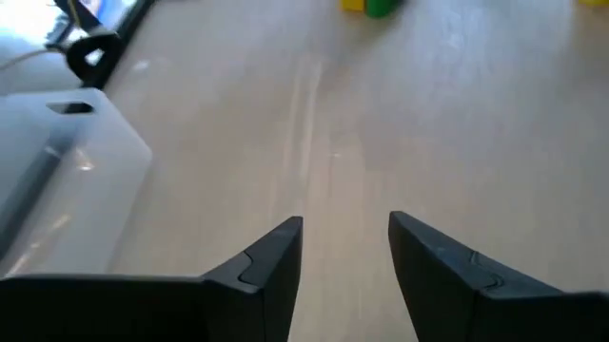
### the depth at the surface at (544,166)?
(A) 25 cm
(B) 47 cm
A

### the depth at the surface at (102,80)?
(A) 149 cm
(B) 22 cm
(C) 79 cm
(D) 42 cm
D

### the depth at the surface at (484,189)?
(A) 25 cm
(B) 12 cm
A

